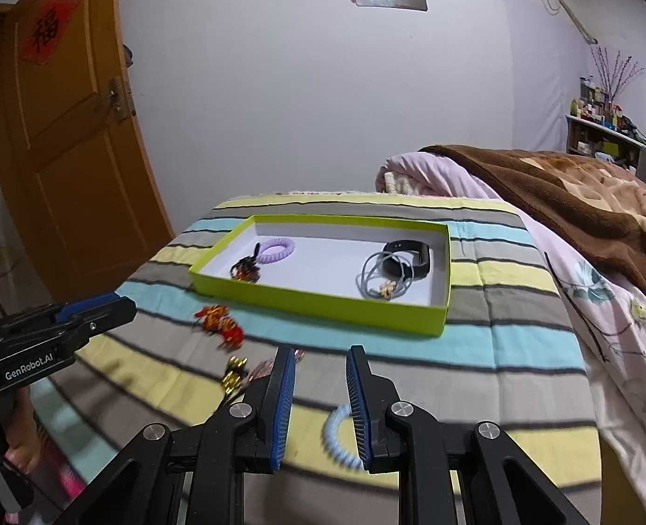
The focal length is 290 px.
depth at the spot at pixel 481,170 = 23.6 inches
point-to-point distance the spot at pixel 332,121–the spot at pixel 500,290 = 49.7 inches
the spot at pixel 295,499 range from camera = 5.2 inches
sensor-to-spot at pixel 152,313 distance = 12.1 inches
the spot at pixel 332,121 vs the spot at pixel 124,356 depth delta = 40.9 inches
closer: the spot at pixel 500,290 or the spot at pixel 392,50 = the spot at pixel 500,290
